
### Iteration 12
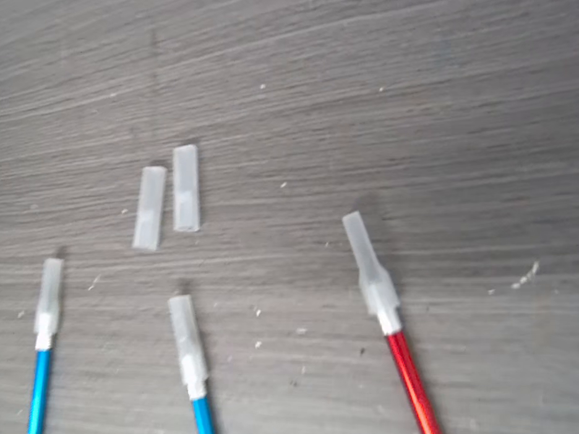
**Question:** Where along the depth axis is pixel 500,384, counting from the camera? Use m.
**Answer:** around 0.18m

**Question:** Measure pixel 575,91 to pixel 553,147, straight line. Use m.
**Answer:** around 0.02m


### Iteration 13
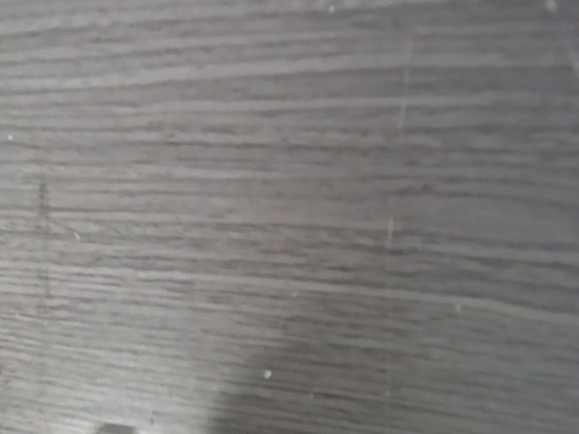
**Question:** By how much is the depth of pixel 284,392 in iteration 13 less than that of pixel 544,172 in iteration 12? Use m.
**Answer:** 0.09m

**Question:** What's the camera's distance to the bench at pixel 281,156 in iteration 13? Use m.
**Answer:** around 0.10m


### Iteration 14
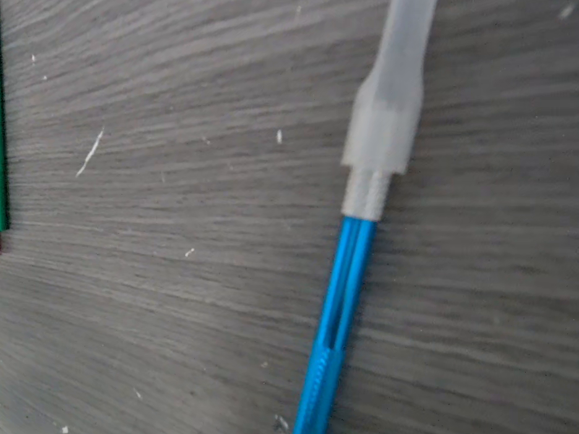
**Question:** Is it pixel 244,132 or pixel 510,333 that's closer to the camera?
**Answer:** pixel 510,333

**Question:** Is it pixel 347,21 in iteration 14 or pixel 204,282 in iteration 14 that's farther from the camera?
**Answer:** pixel 204,282 in iteration 14


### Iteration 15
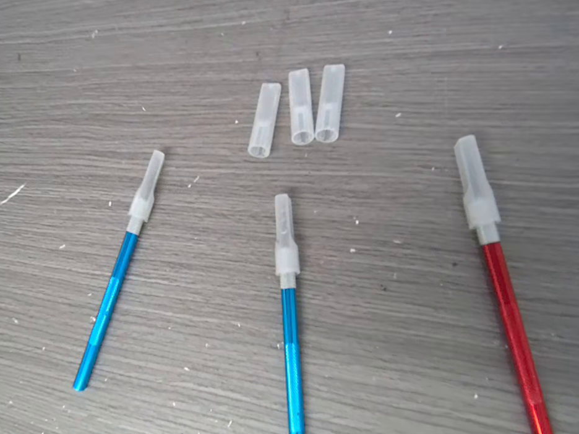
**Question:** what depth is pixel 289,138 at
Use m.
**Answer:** around 0.25m

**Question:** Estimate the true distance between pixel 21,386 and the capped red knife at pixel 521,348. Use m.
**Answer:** around 0.28m

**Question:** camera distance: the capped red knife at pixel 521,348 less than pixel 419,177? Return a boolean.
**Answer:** true


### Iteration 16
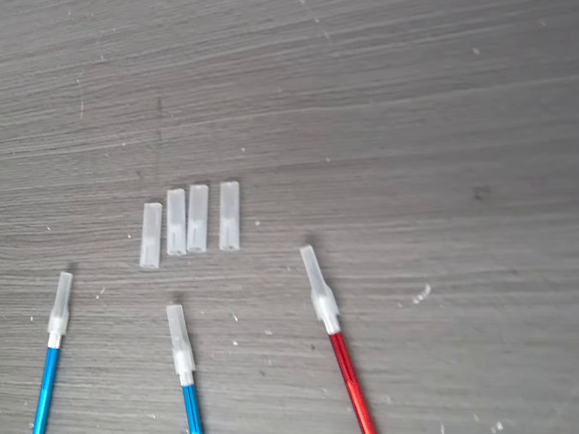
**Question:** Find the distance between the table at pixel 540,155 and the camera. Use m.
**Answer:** around 0.26m


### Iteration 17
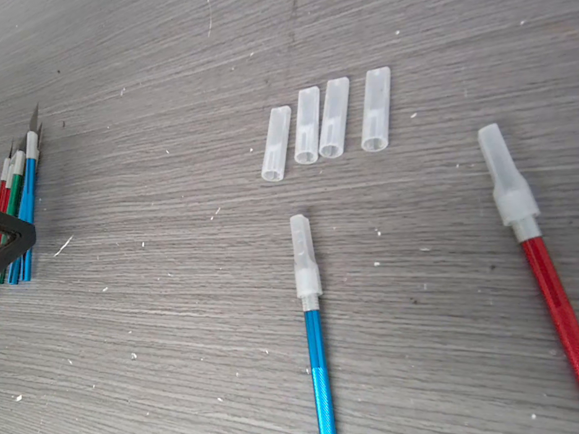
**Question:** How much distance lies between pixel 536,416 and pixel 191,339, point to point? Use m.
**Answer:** around 0.17m

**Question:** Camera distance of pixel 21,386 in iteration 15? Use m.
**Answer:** around 0.24m

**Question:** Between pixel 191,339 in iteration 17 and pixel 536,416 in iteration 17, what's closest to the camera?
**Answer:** pixel 536,416 in iteration 17

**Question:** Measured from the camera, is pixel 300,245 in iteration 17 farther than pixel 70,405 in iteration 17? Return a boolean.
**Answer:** false

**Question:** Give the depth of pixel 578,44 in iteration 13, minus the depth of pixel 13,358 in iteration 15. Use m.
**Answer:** -0.14m

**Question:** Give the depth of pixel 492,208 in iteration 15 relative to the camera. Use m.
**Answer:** around 0.22m

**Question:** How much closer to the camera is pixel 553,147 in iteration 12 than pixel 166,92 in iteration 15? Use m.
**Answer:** 0.09m

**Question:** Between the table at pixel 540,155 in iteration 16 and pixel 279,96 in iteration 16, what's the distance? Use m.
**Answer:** around 0.15m

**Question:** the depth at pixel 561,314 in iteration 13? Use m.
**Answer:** around 0.10m

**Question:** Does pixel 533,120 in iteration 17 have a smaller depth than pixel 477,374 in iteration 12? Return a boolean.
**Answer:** false

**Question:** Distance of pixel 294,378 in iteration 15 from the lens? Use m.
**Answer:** around 0.21m

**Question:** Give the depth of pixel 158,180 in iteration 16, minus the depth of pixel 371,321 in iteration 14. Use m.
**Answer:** 0.19m

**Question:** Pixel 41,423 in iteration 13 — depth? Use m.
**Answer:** around 0.10m

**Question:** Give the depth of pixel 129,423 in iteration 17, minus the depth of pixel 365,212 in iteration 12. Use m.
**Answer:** 0.04m

